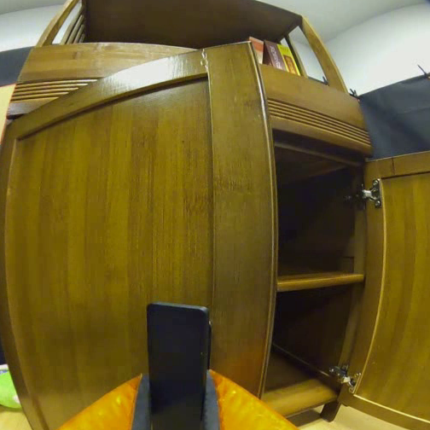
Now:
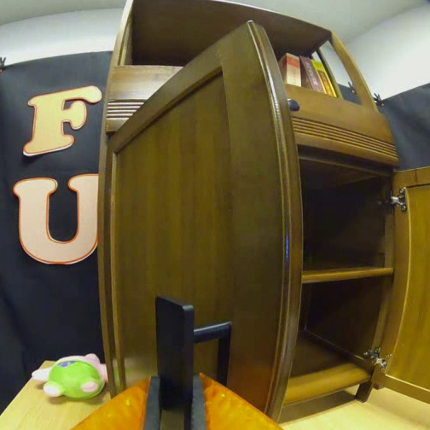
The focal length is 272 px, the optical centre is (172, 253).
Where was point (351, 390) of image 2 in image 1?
[317, 409]
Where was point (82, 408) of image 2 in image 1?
[19, 418]
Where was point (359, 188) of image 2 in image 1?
[326, 181]
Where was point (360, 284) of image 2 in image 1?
[325, 293]
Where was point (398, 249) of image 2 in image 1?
[371, 252]
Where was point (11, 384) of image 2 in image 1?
out of view
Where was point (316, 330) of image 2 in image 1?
[280, 343]
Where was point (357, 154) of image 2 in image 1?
[320, 138]
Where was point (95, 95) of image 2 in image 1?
hidden
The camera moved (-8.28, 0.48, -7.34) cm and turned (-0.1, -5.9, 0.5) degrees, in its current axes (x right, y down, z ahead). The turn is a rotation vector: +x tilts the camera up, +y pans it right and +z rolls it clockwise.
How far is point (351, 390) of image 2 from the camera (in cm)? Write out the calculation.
Match in image 1: (317, 409)
Lens distortion: too large to triangulate
Depth ~ 53.9 cm
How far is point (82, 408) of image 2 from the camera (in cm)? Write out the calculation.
Match in image 1: (19, 418)
Lens distortion: too large to triangulate
Depth ~ 55.5 cm
